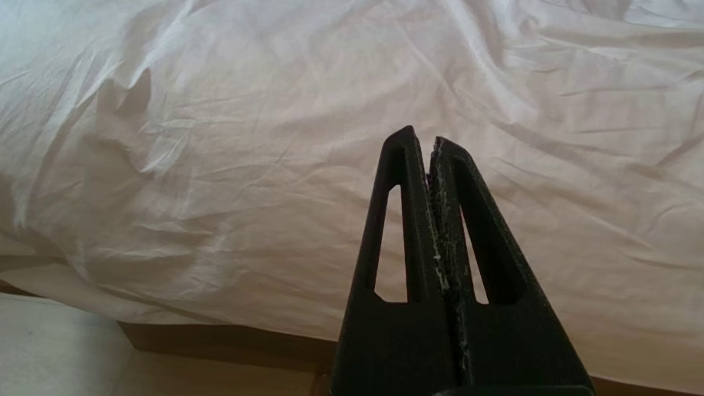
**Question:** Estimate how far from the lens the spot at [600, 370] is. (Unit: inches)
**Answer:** 16.5 inches.

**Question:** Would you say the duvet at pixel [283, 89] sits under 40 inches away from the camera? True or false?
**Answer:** True.

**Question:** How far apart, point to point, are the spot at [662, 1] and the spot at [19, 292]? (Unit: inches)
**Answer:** 31.8 inches.

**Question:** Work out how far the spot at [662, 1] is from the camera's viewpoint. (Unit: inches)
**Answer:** 19.7 inches.

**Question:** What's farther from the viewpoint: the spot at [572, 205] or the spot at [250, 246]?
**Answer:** The spot at [250, 246].

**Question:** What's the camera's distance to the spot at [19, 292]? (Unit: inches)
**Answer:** 25.1 inches.

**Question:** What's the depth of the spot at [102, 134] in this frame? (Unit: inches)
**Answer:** 17.1 inches.

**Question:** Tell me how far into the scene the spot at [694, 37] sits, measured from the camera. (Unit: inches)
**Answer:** 16.3 inches.

